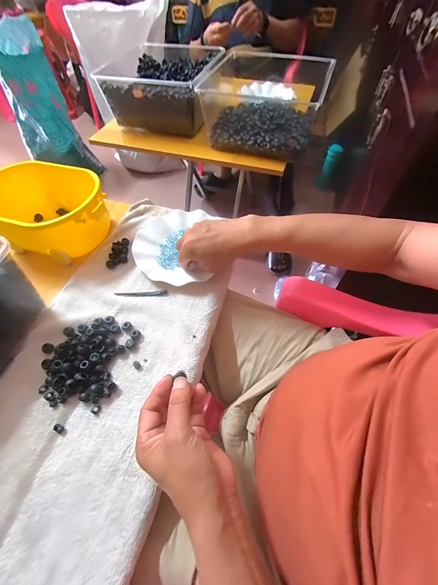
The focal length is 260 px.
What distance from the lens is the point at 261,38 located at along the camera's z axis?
100.1 centimetres

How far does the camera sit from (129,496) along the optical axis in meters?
0.293

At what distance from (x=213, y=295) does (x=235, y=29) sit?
1077 millimetres

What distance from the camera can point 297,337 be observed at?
1.429 ft

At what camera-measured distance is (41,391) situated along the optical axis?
14.10 inches

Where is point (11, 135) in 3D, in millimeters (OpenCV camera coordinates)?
(-1585, -1197, 1961)

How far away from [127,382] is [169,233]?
11.62 inches

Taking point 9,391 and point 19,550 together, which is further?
point 9,391

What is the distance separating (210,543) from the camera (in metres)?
0.212

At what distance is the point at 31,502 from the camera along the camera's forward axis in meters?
0.295

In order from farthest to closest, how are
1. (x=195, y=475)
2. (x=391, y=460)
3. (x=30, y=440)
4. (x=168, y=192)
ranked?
1. (x=168, y=192)
2. (x=30, y=440)
3. (x=195, y=475)
4. (x=391, y=460)

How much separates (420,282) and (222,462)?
0.342m

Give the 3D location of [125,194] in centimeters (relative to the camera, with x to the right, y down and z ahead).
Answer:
(-63.1, -66.5, 173.5)

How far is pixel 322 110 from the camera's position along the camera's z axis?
4.726ft

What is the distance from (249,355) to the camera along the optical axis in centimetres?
44.0

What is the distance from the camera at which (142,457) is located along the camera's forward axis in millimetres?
252

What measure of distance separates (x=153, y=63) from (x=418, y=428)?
3.685 feet

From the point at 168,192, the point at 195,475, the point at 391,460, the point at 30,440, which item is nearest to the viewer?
the point at 391,460

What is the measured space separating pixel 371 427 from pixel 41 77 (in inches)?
63.93

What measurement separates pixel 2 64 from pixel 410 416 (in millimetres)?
1643

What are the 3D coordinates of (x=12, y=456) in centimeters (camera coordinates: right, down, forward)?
(-25.7, 20.4, 32.0)

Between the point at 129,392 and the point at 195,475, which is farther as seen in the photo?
the point at 129,392

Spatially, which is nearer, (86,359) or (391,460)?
(391,460)
